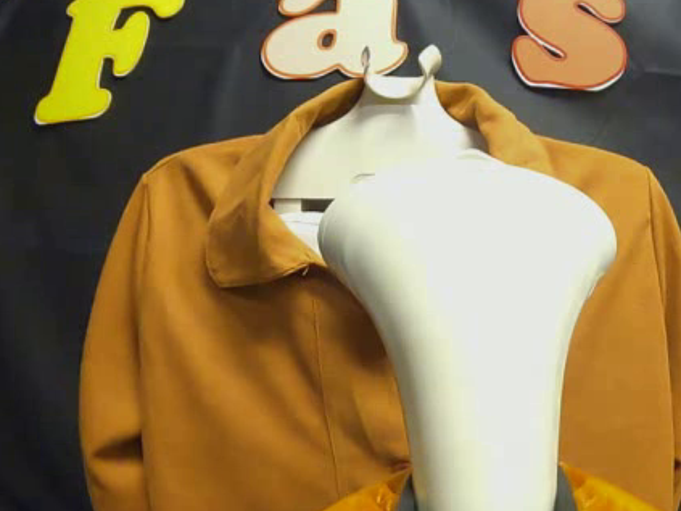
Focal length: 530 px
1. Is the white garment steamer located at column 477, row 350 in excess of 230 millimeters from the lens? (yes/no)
No.
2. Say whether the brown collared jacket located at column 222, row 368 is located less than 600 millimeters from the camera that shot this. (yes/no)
Yes.
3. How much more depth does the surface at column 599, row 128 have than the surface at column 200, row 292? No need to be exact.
The additional distance from the camera to the surface at column 599, row 128, beyond the surface at column 200, row 292, is 408 millimeters.
